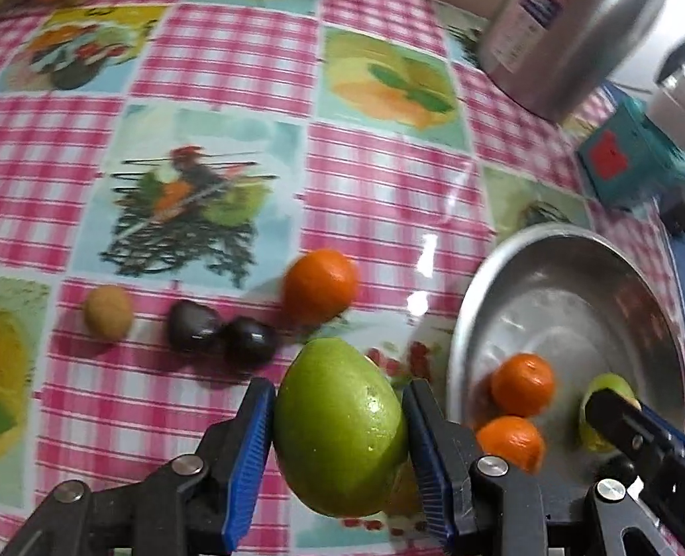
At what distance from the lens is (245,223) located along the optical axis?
0.697 feet

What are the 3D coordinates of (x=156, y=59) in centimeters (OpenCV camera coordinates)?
(-13.1, -15.6, 23.7)

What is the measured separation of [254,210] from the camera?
0.216m

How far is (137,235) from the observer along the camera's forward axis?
193 mm

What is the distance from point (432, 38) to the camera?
340mm

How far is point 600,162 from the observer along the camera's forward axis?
0.310 meters

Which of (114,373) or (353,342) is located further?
(353,342)

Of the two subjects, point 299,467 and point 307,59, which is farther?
point 307,59

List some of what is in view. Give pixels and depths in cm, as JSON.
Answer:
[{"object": "green fruit", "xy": [339, 428], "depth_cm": 9.8}]

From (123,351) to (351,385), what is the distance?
0.410ft

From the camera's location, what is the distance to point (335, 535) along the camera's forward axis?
0.545 ft

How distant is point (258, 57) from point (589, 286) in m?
0.295

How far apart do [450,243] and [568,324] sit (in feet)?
0.347

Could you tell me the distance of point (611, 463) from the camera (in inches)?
8.20

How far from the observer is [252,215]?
21.5 cm

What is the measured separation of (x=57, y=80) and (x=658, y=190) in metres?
0.501

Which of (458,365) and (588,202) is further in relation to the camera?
(588,202)

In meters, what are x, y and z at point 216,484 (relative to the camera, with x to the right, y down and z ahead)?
(-0.025, 0.041, 0.072)
